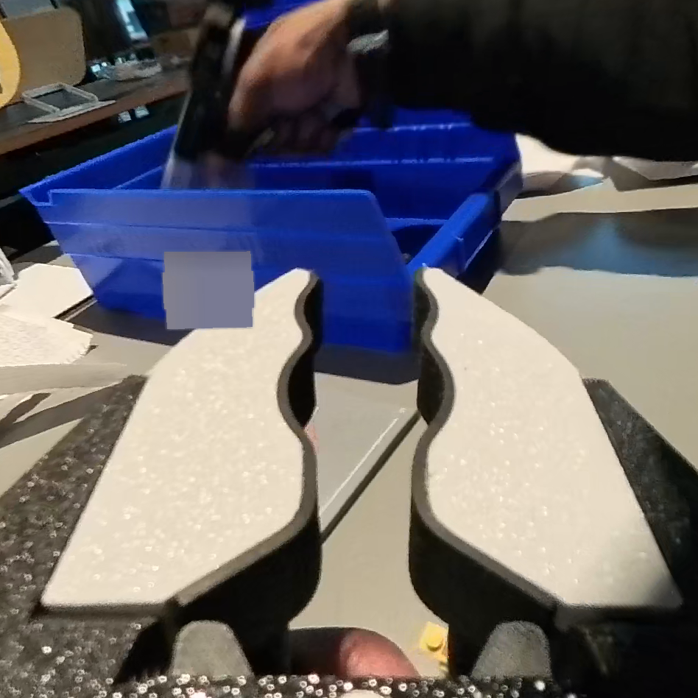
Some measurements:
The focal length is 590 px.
What depth would a depth sensor at the camera report for the spot at 400,200? Report lengths in centimetres.
=> 50.1
What depth would a depth sensor at the camera report for the spot at 194,601? Report lengths in centimetres.
=> 6.5
What depth would a depth sensor at the camera report for the spot at 676,409? Report lengths in centimetres.
=> 26.6
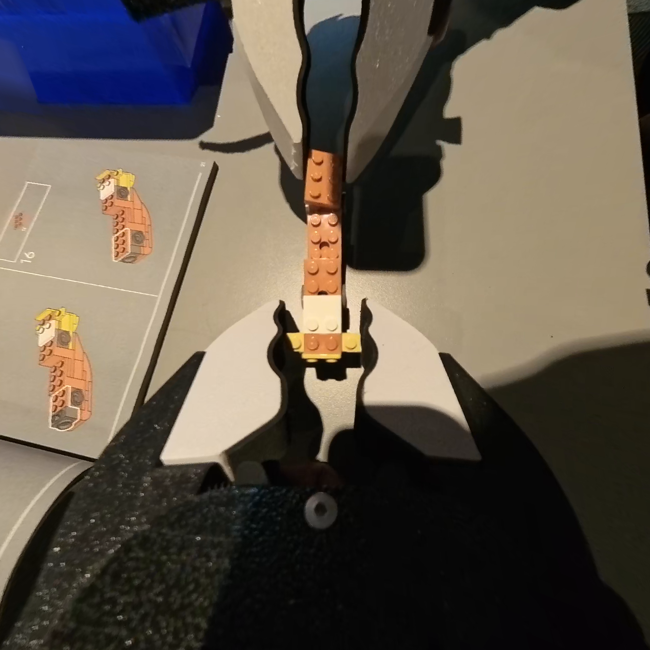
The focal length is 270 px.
What depth would a depth sensor at the camera report for the spot at 543,101? Report lengths in centimetres.
=> 17.0
What depth would a depth sensor at the camera report for the spot at 17,252? Report lengths in centimetres.
=> 16.8
What depth would a depth sensor at the camera report for the spot at 309,296? Report lengths in centimetres.
=> 11.7
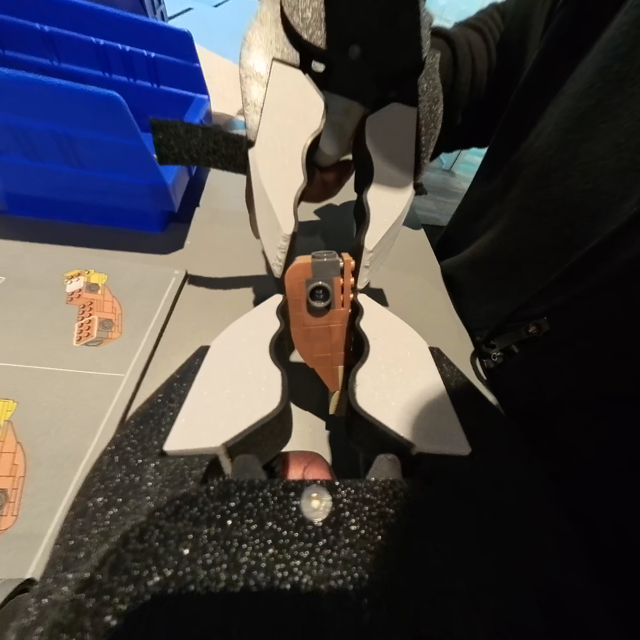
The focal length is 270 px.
What depth would a depth sensor at the camera report for the spot at 581,3? Report lengths in centimetres.
=> 18.4
What depth would a depth sensor at the camera report for the spot at 465,437? Report lengths in centimetres.
=> 6.4
What depth would a depth sensor at the camera report for the spot at 273,311? Report lengths in centimetres.
=> 11.1
